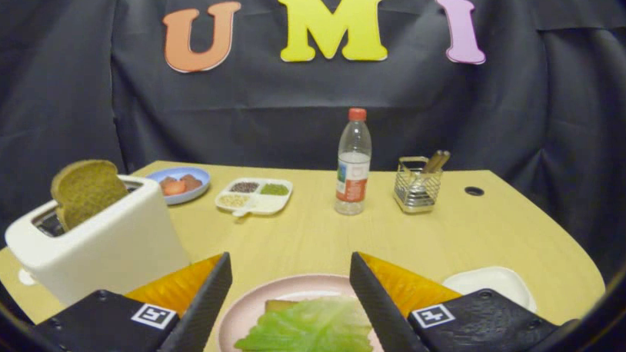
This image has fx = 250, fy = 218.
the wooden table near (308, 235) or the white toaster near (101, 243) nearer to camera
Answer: the white toaster
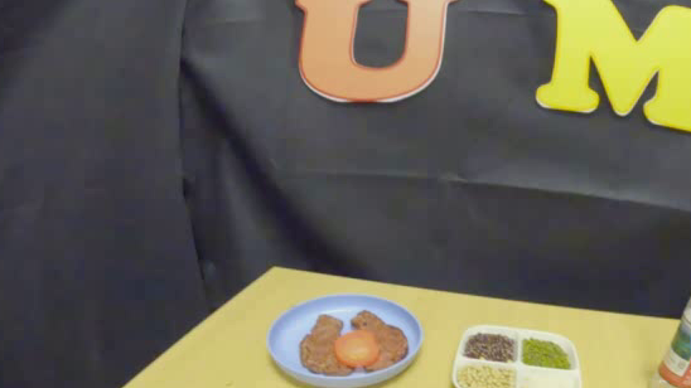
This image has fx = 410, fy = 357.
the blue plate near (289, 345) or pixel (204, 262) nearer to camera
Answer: the blue plate near (289, 345)
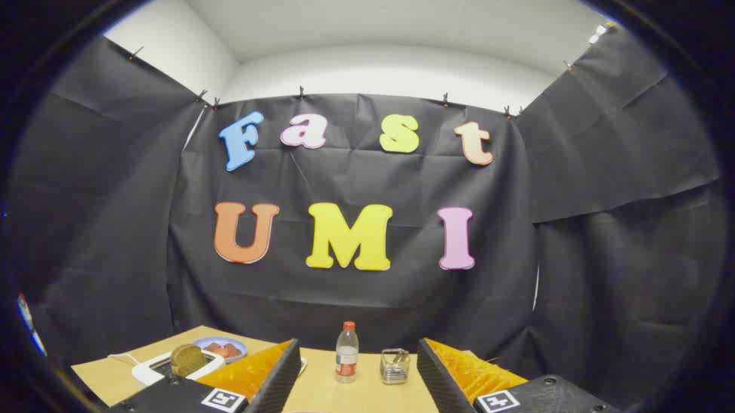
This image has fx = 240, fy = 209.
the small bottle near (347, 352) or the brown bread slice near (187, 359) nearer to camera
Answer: the brown bread slice
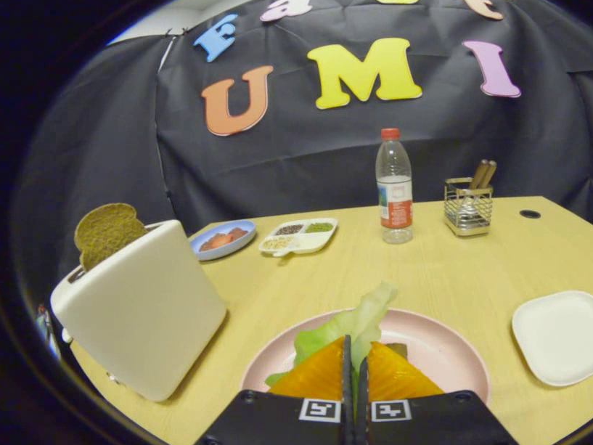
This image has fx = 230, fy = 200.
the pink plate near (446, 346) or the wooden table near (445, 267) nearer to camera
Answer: the pink plate
